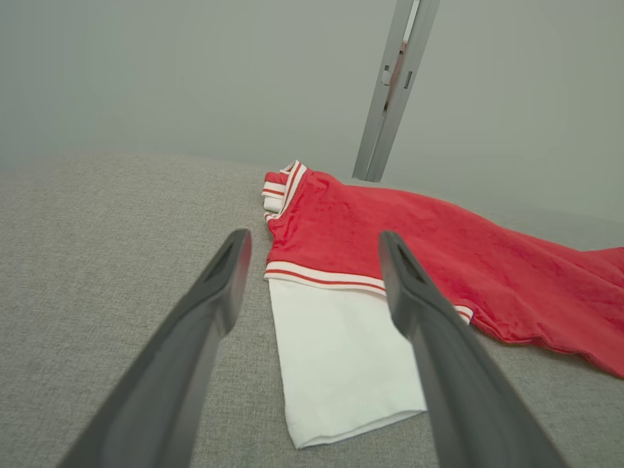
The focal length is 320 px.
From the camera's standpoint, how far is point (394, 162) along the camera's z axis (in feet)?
2.534

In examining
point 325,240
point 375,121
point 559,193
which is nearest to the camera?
point 325,240

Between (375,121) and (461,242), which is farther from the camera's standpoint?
(375,121)

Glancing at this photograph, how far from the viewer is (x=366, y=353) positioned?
0.707ft

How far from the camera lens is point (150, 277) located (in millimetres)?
238

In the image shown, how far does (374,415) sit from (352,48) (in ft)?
2.134

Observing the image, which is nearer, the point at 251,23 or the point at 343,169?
the point at 251,23

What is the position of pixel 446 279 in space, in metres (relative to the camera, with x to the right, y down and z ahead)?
(0.115, 0.039, 0.277)

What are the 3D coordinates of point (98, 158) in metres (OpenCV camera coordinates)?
(-0.279, -0.099, 0.398)

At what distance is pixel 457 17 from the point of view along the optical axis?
599 mm

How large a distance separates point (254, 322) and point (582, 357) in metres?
0.256

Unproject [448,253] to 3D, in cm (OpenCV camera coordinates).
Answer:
(13.0, 1.8, 30.7)

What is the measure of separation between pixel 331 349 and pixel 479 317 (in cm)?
12.2

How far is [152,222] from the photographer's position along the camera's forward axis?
291 millimetres

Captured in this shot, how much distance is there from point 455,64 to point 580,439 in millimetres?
671

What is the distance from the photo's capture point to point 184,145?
2.393 feet

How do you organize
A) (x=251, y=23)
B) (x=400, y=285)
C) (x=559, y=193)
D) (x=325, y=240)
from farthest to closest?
(x=559, y=193)
(x=251, y=23)
(x=325, y=240)
(x=400, y=285)

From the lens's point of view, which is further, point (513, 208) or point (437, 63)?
point (437, 63)

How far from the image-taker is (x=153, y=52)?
0.617 metres

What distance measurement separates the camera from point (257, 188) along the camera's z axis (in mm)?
378

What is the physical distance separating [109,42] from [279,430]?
0.761 metres

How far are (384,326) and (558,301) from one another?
0.178m

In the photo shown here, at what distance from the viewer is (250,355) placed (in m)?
0.205
